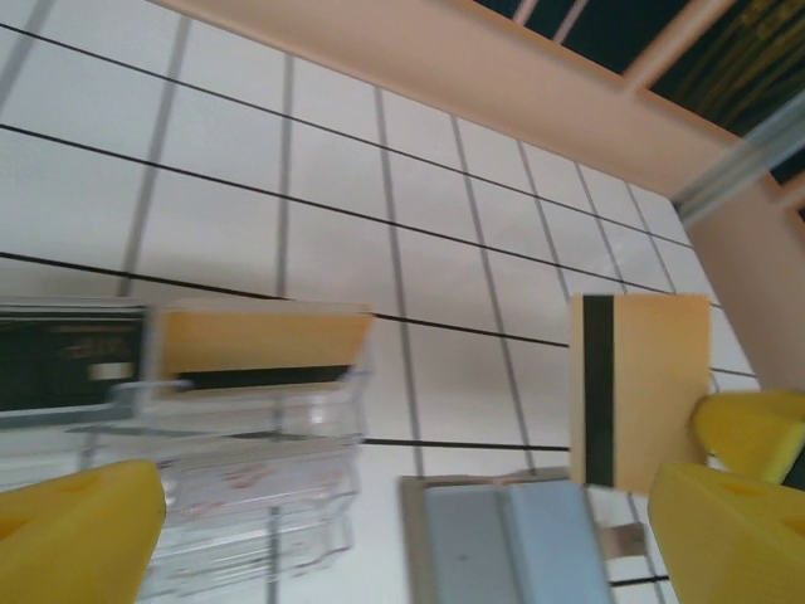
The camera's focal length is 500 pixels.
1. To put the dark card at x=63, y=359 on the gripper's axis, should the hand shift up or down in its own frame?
Down.
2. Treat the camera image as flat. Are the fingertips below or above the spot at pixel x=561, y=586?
Above.
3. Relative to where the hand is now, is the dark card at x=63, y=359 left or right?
Left.
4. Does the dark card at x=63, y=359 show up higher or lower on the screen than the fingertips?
Higher.
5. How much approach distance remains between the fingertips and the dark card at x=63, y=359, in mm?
87 millimetres.
